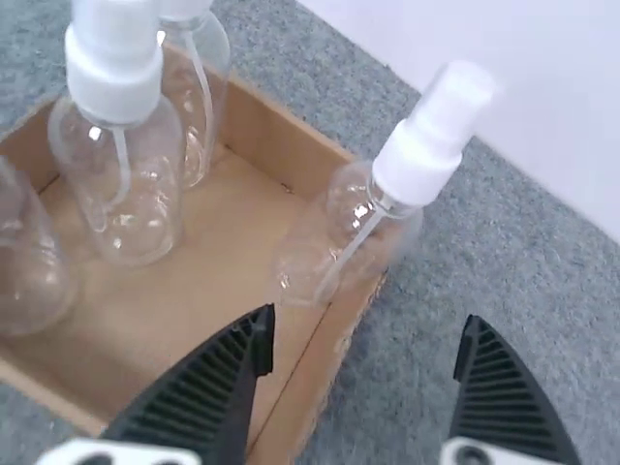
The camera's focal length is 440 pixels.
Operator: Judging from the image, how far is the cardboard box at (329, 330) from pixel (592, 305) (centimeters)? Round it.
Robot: 20 cm
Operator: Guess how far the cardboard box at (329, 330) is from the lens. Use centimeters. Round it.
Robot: 21 cm
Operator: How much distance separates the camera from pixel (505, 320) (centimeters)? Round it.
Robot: 27 cm
